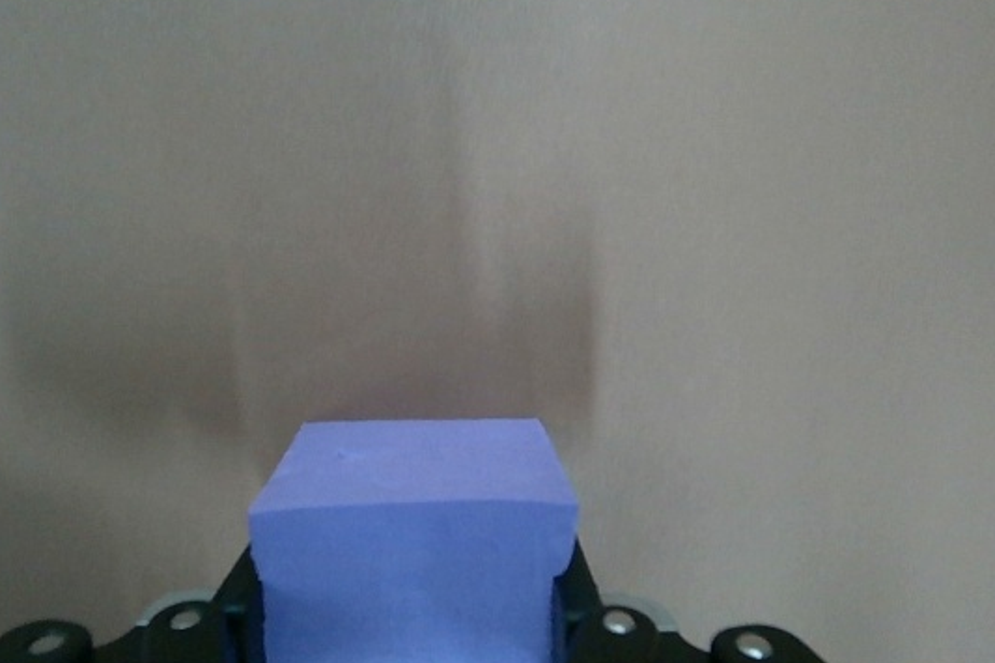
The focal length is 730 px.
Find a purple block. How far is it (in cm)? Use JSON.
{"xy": [413, 542], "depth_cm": 12.9}
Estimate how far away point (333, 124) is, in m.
0.171
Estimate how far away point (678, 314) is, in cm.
18.2
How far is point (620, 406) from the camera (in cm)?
18.4
